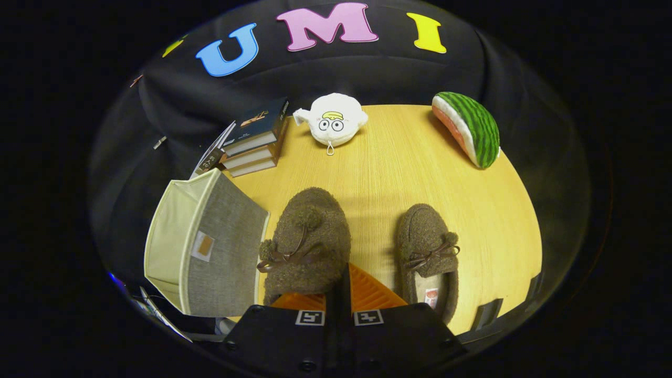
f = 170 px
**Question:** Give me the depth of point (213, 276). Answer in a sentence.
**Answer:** Along the camera's viewing axis, point (213, 276) is 6.3 in out.

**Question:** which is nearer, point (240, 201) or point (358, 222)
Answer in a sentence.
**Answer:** Of point (240, 201) and point (358, 222), nearest the camera position is point (240, 201).

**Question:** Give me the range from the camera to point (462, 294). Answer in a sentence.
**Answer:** The depth at point (462, 294) is 7.2 in.

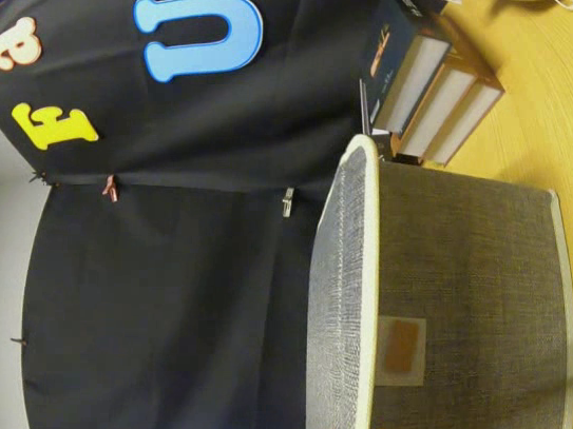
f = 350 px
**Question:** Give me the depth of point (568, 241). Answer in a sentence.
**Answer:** Along the camera's viewing axis, point (568, 241) is 7.9 in out.

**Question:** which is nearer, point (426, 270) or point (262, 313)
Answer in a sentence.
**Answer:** Of point (426, 270) and point (262, 313), nearest the camera position is point (426, 270).

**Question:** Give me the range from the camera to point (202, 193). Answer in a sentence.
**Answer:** The depth at point (202, 193) is 51.4 in.

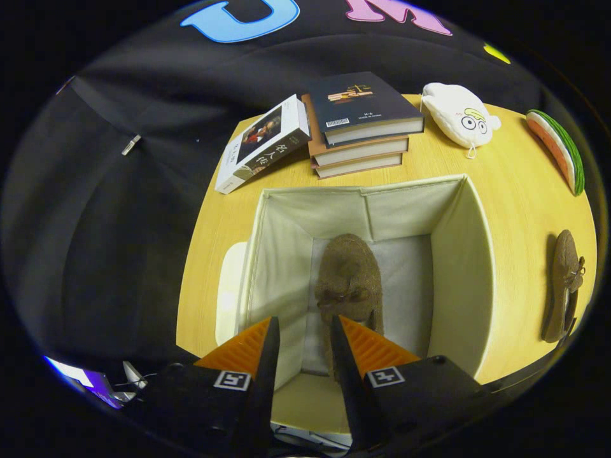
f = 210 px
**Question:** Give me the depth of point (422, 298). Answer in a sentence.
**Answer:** Along the camera's viewing axis, point (422, 298) is 9.7 in out.

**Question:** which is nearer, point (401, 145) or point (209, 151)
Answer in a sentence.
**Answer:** Of point (401, 145) and point (209, 151), nearest the camera position is point (401, 145).

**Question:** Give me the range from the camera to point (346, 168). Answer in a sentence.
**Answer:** The depth at point (346, 168) is 14.7 in.

